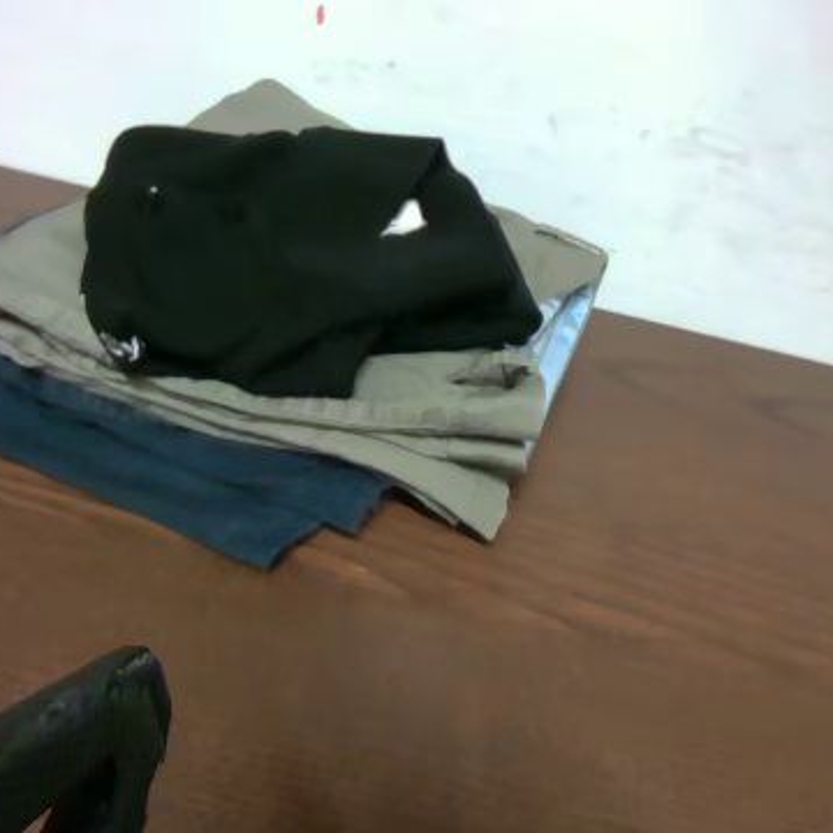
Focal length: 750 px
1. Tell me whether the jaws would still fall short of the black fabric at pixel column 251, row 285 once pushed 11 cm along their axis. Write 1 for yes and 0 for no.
1
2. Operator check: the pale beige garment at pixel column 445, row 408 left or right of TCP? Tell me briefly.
My answer: left.
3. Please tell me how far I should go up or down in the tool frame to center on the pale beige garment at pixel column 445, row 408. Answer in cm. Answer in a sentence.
Move 7.2 cm down.
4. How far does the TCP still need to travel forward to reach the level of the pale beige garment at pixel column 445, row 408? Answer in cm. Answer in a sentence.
It's 23.3 cm.
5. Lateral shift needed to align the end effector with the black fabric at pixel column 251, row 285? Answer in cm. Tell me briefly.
12.2 cm to the left, approximately.
